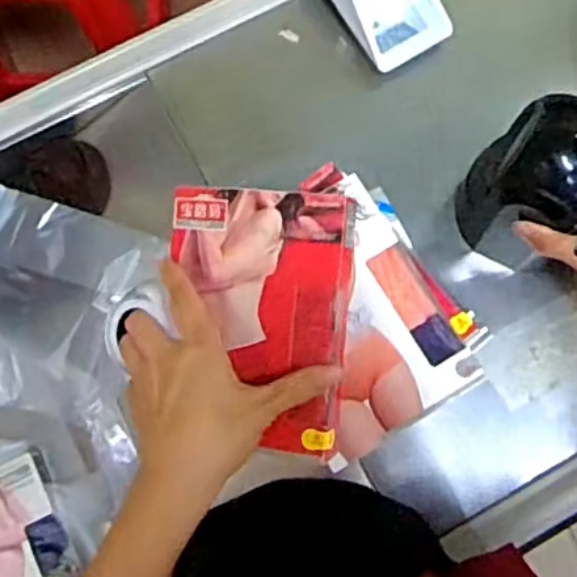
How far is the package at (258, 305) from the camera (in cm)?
48.5
